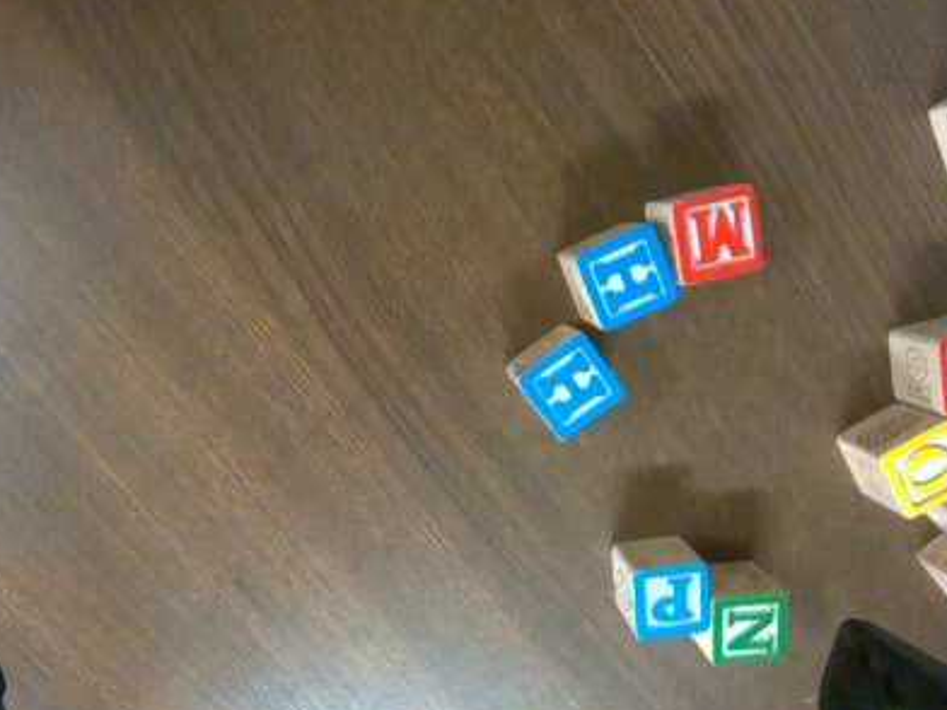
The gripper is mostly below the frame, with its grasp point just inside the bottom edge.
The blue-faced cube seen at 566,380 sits 21.0 centimetres from the gripper's fingertips.
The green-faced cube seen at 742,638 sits 26.8 centimetres from the gripper's fingertips.
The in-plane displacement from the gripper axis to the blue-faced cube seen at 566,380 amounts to 6.6 centimetres right and 4.6 centimetres down.
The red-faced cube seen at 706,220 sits 23.6 centimetres from the gripper's fingertips.
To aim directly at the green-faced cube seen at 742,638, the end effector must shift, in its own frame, down.
